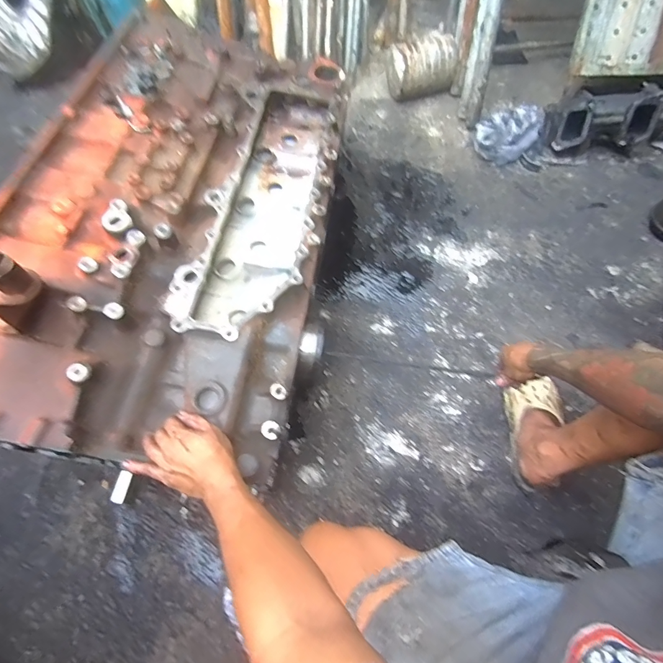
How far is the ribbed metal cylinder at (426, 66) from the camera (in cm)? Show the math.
Edges: (385, 63), (457, 63)
True span: about 23.8 cm
Apparent span = 457 - 385 = 72 px
Focal length: about 370 px
Distance = focal length * true span / apparent span = 370 * 23.8 / 72 = 122.3 cm
